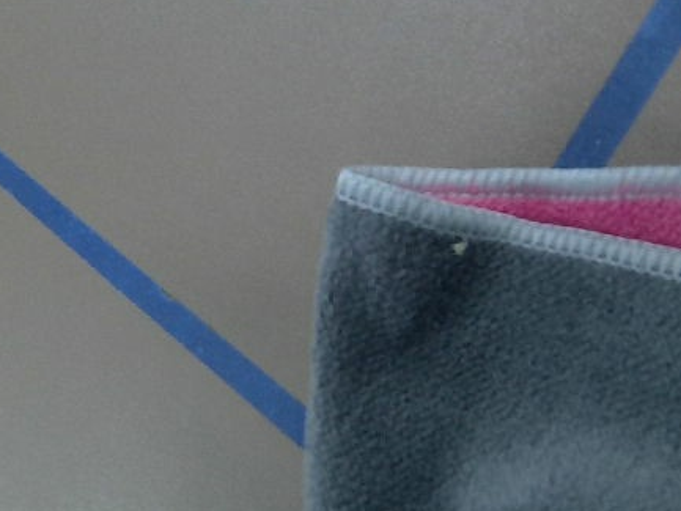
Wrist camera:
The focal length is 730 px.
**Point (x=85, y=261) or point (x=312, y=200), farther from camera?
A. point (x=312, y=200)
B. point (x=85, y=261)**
B.

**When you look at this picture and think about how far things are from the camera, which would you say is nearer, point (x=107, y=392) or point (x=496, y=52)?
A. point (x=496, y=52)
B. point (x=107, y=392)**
A.

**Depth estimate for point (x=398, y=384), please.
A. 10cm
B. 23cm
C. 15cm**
C.

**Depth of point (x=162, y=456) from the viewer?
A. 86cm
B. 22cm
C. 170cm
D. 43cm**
B.

